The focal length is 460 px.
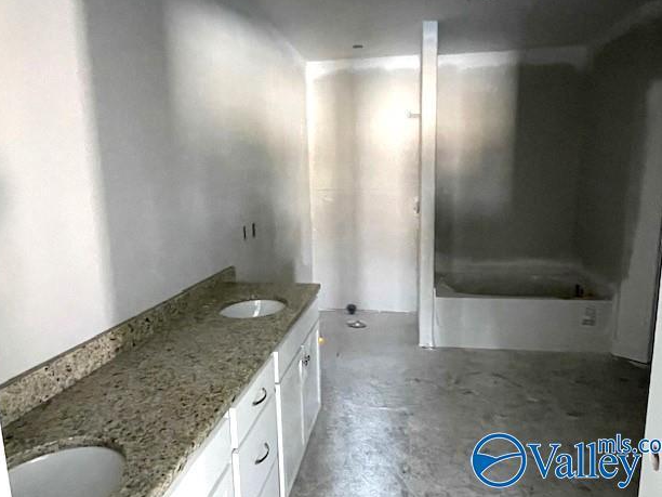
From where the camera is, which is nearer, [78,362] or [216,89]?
[78,362]

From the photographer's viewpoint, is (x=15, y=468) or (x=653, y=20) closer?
(x=15, y=468)

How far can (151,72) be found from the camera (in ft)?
6.31

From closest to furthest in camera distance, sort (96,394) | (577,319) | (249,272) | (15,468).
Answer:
(15,468)
(96,394)
(249,272)
(577,319)

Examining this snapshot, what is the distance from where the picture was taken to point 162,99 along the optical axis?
2.01 meters

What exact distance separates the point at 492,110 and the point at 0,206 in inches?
164

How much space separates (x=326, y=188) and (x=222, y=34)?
233 cm

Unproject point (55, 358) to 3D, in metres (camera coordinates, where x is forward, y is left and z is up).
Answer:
(1.41, 0.84, -0.34)

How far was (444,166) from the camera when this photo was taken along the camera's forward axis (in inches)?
180

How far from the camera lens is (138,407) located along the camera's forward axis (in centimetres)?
130

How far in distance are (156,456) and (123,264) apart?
889 millimetres

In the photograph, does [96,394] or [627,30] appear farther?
[627,30]

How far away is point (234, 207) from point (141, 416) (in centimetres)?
168

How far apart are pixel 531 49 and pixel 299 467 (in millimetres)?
4011

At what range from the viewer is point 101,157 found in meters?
1.62

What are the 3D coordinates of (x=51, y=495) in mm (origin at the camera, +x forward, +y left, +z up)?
(1117, 674, -595)

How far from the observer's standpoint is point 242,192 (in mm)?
2892

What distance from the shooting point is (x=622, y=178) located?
355 cm

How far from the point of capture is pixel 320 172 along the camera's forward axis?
15.6ft

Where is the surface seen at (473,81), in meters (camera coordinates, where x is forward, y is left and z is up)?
(4.38, -1.36, 1.59)

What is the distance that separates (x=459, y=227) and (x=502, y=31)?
182 cm

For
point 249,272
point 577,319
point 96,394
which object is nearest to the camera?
point 96,394

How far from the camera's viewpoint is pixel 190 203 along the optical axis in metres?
2.26
